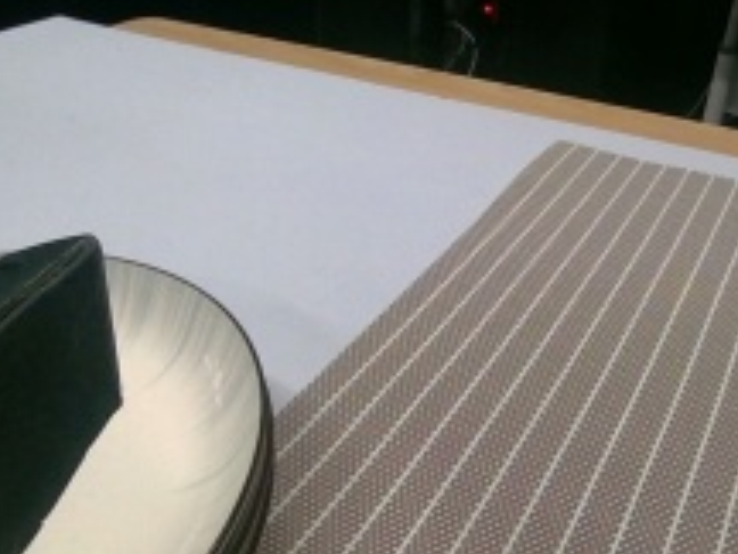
(1) Between the surface at (x=572, y=254) and the surface at (x=613, y=528), what's the distance?
Solution: 0.143 m
(2) distance camera the surface at (x=210, y=237)
Solution: 0.347 m
(3) How much distance separates the camera from the surface at (x=415, y=507)?
Solution: 0.217 m
(4) What is the distance between the camera and the surface at (x=613, y=528)?
Solution: 0.206 m
(5) How far off is the surface at (x=572, y=254) from whoever took this picture?
Solution: 0.323 m
